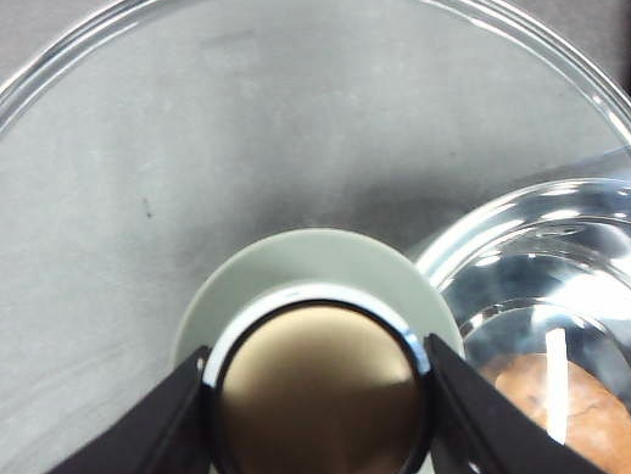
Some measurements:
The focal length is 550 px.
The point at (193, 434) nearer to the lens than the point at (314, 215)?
Yep
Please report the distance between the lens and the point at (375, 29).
Around 444 millimetres
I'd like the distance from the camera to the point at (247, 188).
Around 420 millimetres
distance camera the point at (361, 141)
Around 427 millimetres
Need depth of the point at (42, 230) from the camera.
Around 414 millimetres
